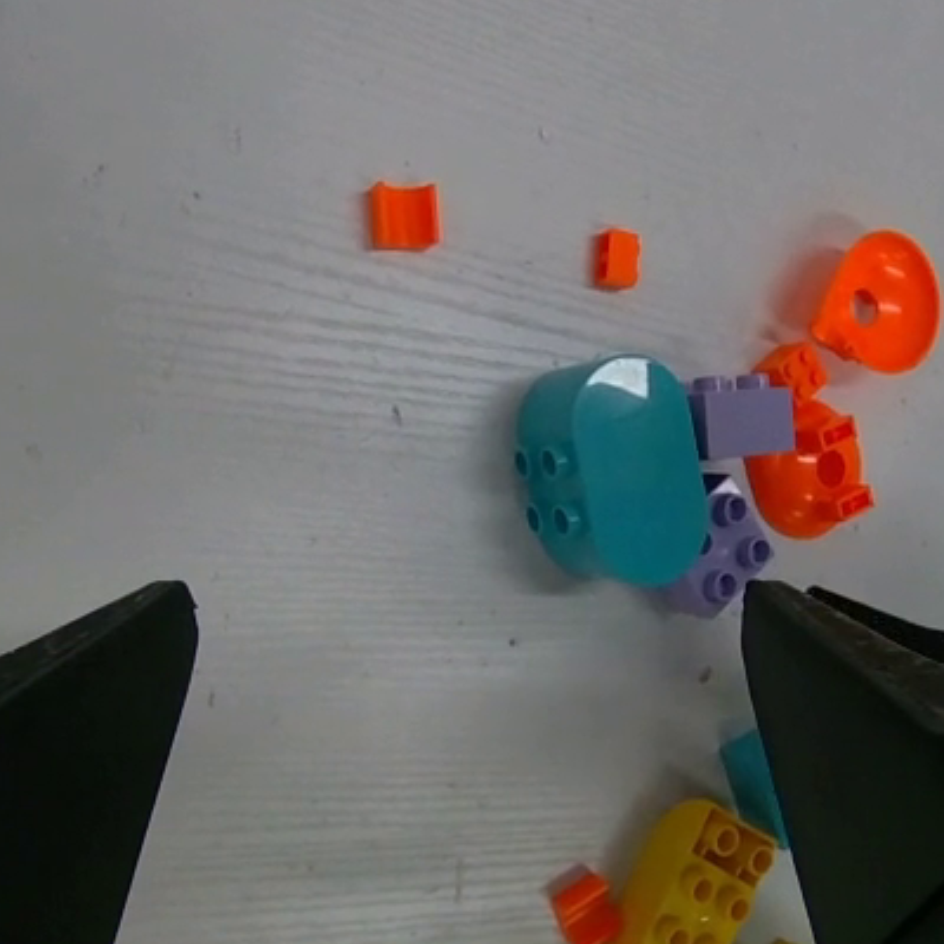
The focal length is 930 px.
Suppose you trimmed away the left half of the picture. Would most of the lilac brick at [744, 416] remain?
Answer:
yes
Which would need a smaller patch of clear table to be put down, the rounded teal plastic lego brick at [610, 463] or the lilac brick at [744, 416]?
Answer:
the lilac brick
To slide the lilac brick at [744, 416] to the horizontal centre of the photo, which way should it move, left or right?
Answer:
left
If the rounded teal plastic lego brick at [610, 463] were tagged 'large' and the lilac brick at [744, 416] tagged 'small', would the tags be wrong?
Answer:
no
